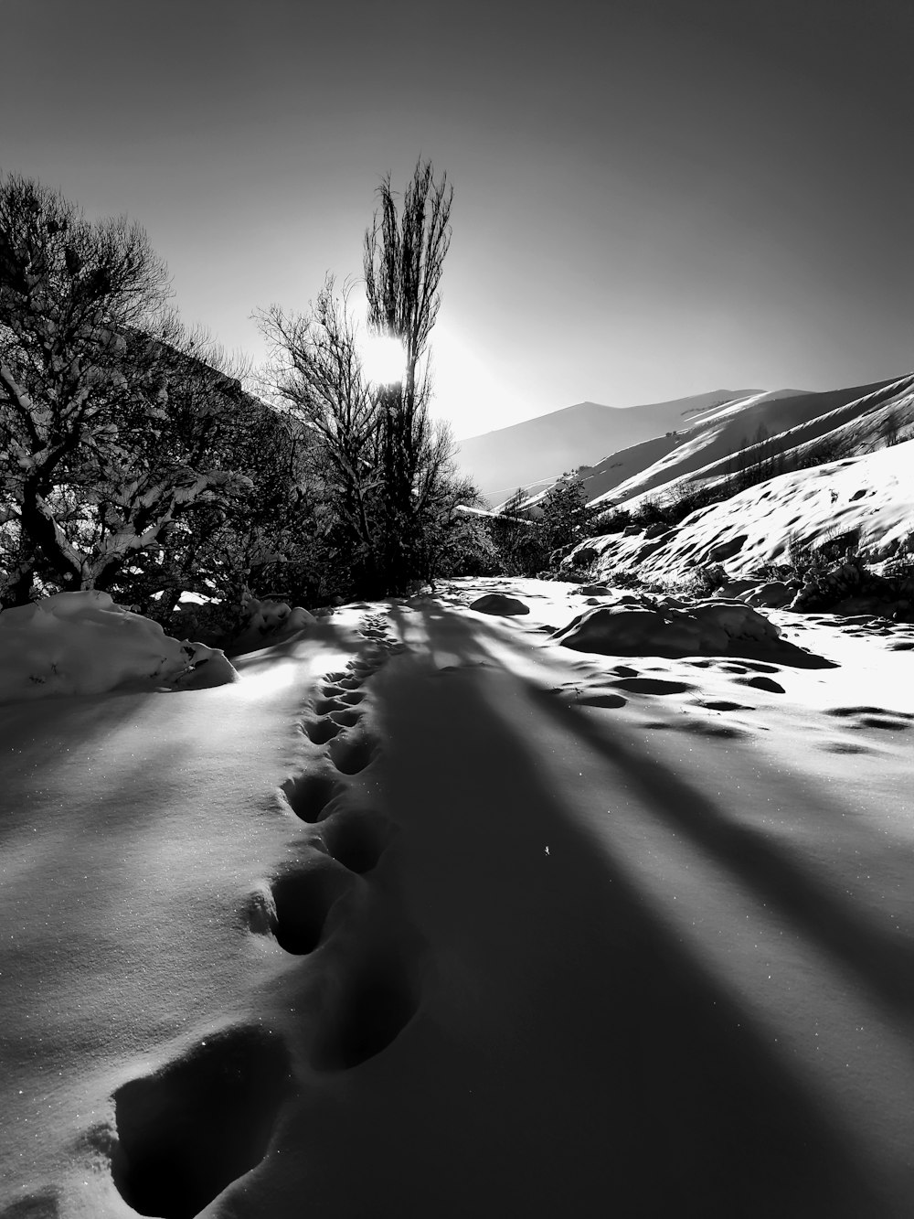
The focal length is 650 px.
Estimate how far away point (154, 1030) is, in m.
2.08
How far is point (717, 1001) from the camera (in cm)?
216.2
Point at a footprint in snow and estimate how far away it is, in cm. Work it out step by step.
Position in the image: (302, 903)
Edges: (276, 940), (332, 862)
Size in the image = sqrt((332 - 276)^2 + (940 - 862)^2) = 96 px
True size ≈ 37.9 cm
Depth = focal length * true size / size in the image = 650 * 37.9 / 96 = 256.6 cm
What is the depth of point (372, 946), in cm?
237.6
